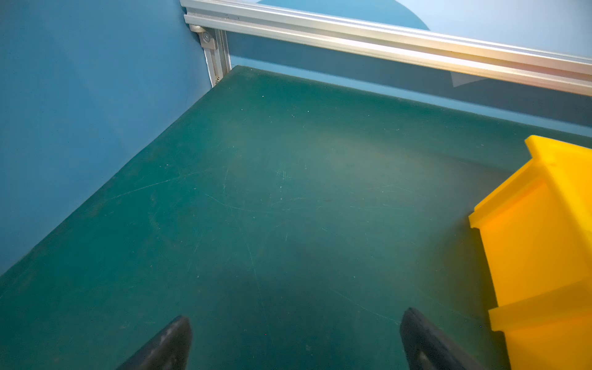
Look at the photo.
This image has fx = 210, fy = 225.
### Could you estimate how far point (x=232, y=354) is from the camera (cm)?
13.9 cm

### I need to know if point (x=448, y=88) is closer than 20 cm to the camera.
no

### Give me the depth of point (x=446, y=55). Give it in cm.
28.2 cm

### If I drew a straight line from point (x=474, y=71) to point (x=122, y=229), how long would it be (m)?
0.451 m

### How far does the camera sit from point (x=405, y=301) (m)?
0.165 m

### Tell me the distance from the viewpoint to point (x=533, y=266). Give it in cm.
13.9 cm

